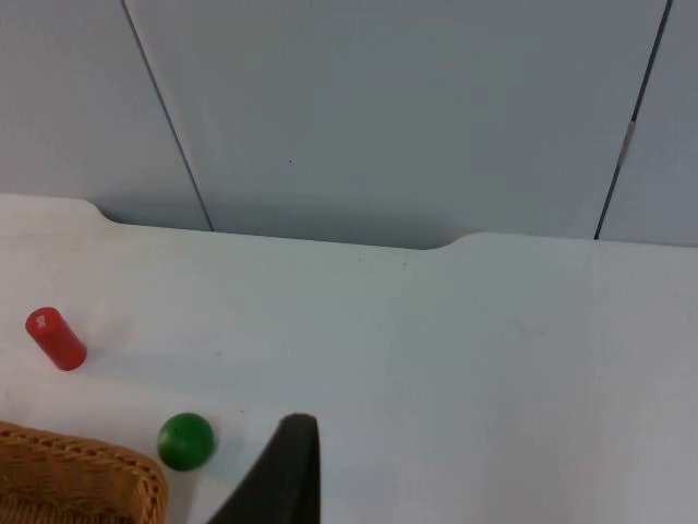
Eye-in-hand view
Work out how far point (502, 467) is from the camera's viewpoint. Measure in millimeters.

It's about 510 millimeters away.

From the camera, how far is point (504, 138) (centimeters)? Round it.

It's 56 centimeters away.

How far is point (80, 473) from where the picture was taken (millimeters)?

Approximately 494 millimeters.

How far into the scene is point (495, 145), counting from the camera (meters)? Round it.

It's about 0.56 meters away.

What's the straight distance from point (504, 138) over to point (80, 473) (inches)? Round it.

They're about 17 inches apart.

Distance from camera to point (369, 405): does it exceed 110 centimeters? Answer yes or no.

no

